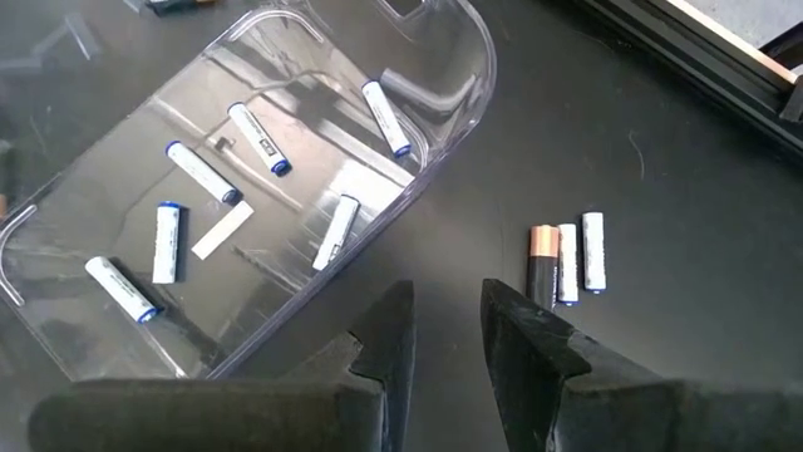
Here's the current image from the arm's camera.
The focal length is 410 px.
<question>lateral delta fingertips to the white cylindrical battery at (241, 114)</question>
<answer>102 millimeters left</answer>
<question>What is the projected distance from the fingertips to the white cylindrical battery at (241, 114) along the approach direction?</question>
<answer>137 millimeters</answer>
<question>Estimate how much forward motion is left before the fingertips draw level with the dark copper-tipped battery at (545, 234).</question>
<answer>103 millimeters</answer>
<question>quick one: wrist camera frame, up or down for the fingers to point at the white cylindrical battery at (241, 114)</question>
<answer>Up</answer>
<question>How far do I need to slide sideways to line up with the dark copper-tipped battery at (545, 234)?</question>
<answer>61 millimeters right</answer>
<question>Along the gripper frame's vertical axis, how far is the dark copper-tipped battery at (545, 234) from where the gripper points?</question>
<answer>22 millimeters down</answer>
